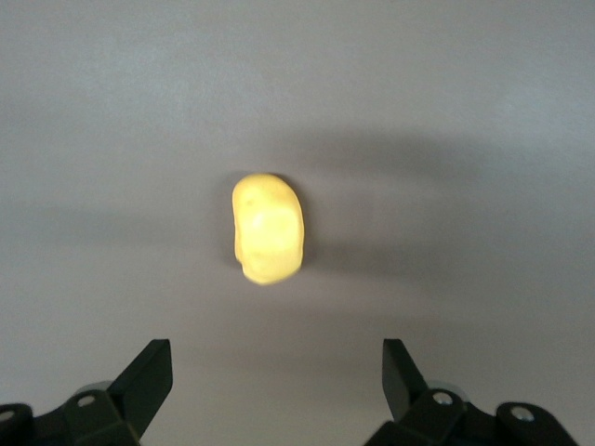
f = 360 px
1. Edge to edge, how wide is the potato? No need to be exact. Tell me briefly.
To fit around the potato, the fingers should spread 5 centimeters.
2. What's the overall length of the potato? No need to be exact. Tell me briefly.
The longest side of the potato is approximately 9 centimeters.
